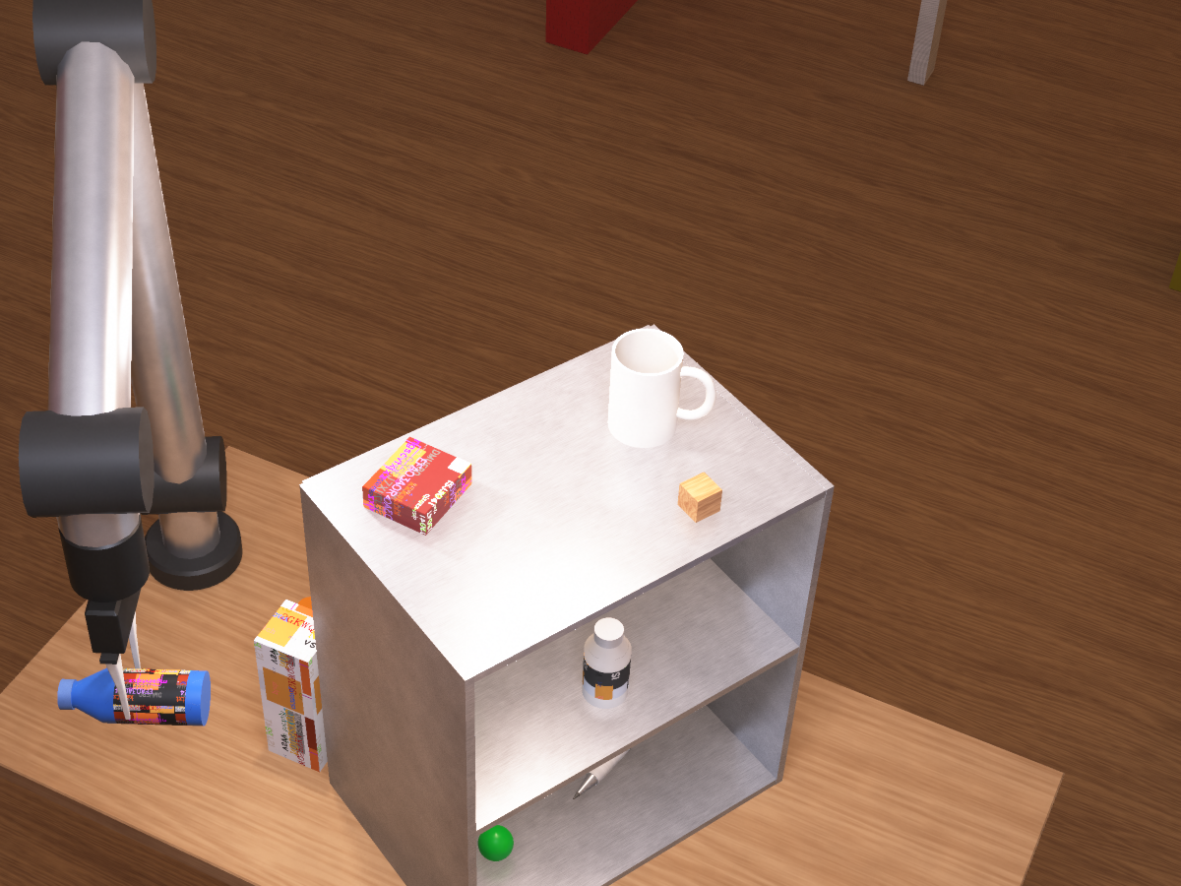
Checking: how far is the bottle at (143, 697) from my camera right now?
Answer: 186 centimeters
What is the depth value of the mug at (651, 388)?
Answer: 186 centimeters
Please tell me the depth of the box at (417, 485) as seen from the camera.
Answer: 183 centimeters
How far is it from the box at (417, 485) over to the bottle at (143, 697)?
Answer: 34 centimeters
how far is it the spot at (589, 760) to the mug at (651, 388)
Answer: 39 centimeters
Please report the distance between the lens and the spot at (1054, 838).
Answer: 299 centimeters
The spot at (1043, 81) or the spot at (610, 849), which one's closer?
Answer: the spot at (610, 849)
